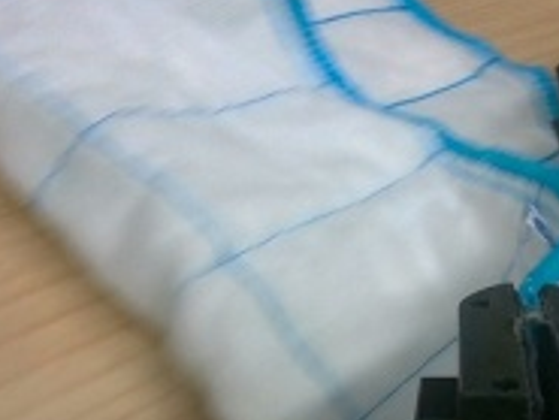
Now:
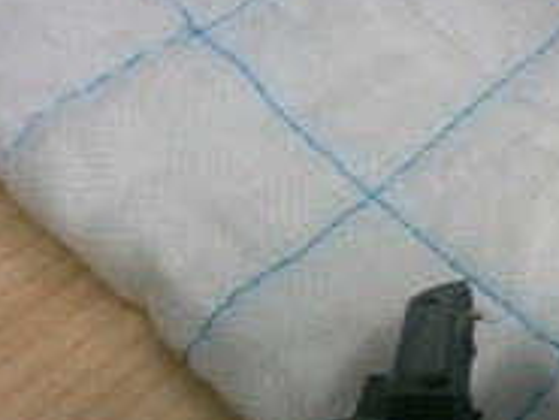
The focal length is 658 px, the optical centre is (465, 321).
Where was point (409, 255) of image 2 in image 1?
hidden
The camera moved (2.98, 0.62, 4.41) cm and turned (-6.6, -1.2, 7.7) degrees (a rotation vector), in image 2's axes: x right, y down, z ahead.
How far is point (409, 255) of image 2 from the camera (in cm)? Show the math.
In image 1: hidden, so can't triangulate
Depth ≈ 12.7 cm
